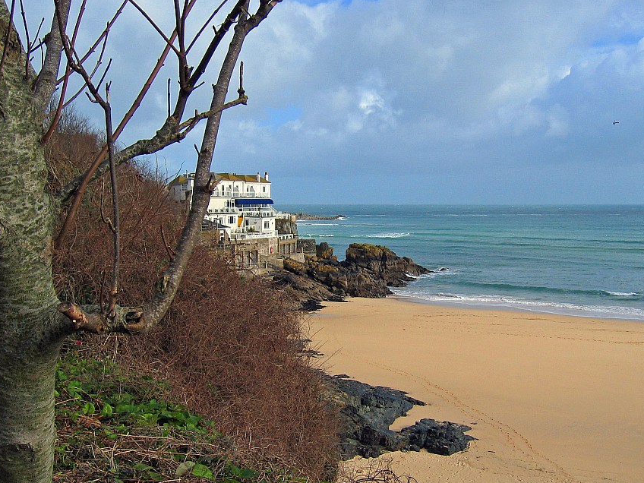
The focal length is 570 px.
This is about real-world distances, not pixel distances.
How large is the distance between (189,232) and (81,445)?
11.6 ft

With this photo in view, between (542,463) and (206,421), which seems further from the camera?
(542,463)

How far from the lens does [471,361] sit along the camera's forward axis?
18.4 m

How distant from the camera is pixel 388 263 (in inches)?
1738

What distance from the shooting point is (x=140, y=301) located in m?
8.33

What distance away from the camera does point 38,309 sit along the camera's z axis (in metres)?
1.93

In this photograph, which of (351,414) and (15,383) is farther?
(351,414)

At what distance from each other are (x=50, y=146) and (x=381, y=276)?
3397cm

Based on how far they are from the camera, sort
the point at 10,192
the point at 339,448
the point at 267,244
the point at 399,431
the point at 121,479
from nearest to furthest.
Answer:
the point at 10,192 → the point at 121,479 → the point at 339,448 → the point at 399,431 → the point at 267,244

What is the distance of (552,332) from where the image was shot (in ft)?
77.6

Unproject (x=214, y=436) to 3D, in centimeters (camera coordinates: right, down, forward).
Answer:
(-106, 192, 557)

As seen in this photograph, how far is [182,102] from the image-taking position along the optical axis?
2.28 m

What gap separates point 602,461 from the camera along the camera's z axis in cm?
1071

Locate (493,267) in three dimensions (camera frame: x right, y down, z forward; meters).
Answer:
(14.48, 2.22, 47.51)

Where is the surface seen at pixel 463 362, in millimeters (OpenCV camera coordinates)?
(4597, 3930, 18174)

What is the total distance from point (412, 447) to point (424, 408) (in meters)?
2.56

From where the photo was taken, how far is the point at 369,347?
66.9 feet

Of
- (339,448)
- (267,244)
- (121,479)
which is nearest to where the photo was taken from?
(121,479)

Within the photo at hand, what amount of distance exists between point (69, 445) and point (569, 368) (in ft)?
53.5

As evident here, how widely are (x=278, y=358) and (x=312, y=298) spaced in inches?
991

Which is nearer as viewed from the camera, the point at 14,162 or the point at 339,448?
the point at 14,162

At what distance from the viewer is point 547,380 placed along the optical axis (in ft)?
53.2

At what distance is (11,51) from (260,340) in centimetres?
692
